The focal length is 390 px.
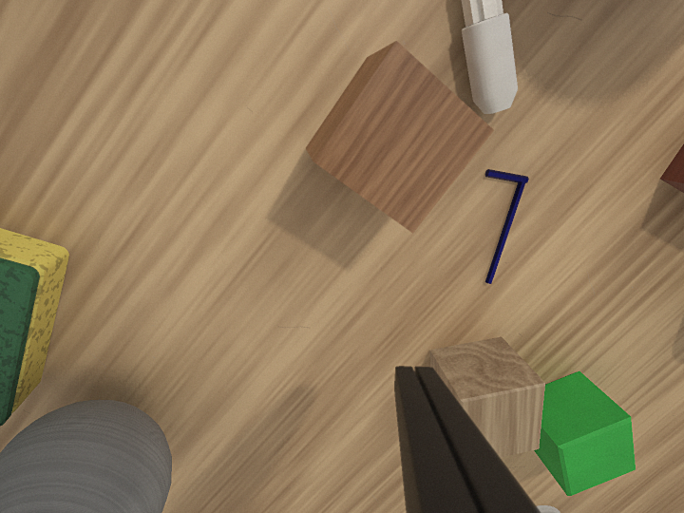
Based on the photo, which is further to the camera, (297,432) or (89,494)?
(297,432)

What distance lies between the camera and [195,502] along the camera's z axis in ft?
0.716

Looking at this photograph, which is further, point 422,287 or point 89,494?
point 422,287

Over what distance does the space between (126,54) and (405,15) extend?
102mm

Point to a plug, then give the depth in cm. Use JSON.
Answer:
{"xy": [489, 54], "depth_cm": 14.4}

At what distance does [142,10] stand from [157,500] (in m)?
0.183

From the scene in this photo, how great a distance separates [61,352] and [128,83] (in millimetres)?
121

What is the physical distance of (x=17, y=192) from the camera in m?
0.150

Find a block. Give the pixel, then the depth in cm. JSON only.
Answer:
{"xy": [398, 136], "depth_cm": 12.2}

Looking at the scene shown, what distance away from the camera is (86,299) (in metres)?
0.169

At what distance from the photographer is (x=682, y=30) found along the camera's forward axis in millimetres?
165

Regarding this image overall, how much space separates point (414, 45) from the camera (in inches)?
5.99

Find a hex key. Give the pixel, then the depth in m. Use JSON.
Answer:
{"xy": [509, 216], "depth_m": 0.181}

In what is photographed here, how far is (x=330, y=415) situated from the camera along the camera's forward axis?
0.211 metres

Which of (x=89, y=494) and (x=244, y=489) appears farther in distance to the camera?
(x=244, y=489)

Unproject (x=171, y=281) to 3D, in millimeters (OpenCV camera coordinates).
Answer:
(-74, 11, 171)

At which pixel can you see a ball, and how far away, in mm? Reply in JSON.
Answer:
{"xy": [87, 462], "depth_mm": 141}

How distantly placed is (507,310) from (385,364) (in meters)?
0.069

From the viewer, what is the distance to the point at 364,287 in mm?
186

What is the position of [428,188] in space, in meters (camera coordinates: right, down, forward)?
(0.029, -0.022, 0.130)

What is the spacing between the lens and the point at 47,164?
0.486 ft
